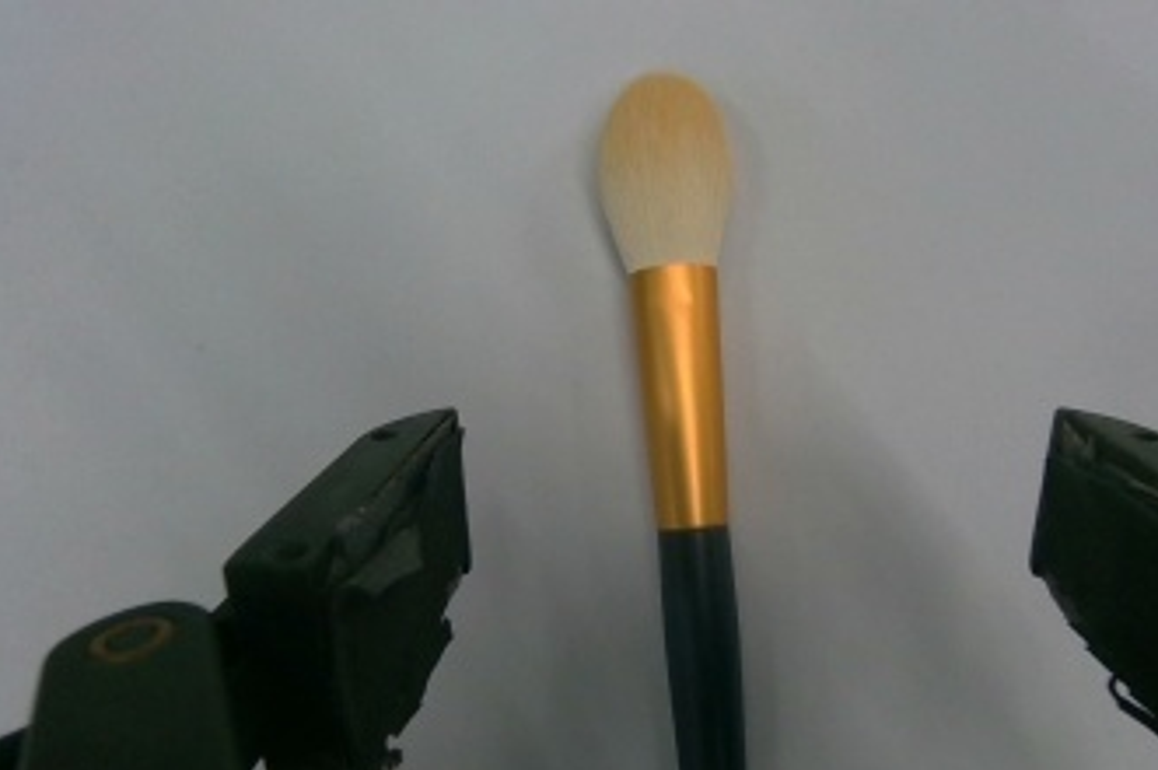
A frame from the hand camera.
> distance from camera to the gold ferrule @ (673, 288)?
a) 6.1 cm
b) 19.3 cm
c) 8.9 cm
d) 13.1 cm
d) 13.1 cm
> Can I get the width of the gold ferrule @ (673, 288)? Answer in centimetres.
1.3 cm
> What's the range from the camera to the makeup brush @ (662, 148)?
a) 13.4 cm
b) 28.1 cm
a) 13.4 cm
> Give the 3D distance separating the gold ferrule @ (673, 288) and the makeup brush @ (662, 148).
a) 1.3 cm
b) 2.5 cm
b) 2.5 cm
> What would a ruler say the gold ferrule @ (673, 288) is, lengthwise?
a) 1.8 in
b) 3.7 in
a) 1.8 in
